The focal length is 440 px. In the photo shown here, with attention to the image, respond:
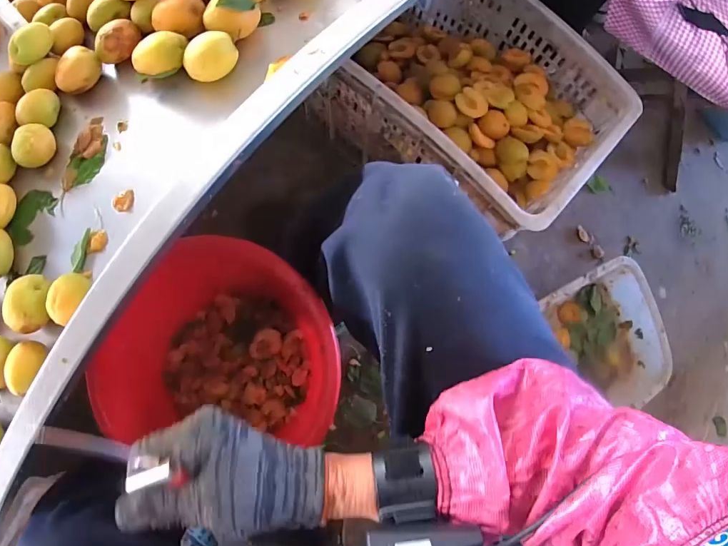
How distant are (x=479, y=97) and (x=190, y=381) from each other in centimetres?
60.9

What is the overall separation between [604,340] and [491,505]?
2.208 feet

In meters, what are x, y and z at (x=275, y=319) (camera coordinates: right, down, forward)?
(-0.136, 0.070, 0.662)

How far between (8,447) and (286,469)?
0.229 m

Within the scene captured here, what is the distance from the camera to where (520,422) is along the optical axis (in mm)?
249

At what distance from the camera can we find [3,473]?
22.8 centimetres

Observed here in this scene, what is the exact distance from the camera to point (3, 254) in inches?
11.54

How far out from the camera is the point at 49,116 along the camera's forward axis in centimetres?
32.4

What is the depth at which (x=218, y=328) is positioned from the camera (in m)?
0.639

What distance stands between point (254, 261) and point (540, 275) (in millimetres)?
520

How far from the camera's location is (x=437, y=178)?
0.286 metres

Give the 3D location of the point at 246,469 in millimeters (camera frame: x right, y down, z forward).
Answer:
(-63, 104, 213)

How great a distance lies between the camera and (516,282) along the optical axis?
0.289m

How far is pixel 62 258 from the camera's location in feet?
1.047

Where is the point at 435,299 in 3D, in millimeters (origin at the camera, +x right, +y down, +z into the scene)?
(44, 16, 268)

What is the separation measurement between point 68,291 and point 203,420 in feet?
0.542

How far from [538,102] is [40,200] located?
0.669 metres

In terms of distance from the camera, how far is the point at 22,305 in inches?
10.39
